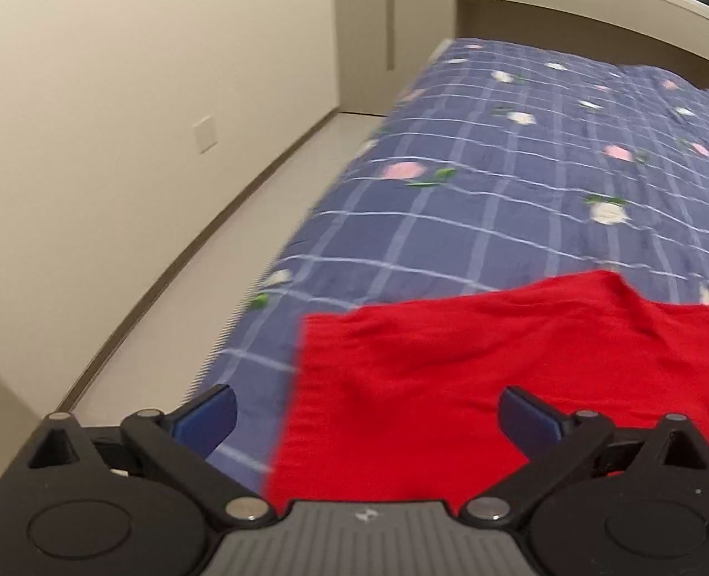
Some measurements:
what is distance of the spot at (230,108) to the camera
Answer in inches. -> 46.3 inches
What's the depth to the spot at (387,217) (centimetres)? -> 37.7 centimetres
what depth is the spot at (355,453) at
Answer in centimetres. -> 20.3 centimetres
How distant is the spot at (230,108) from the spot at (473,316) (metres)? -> 1.185 metres
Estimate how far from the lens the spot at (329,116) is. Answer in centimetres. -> 180.6 centimetres
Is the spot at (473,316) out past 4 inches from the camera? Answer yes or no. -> yes
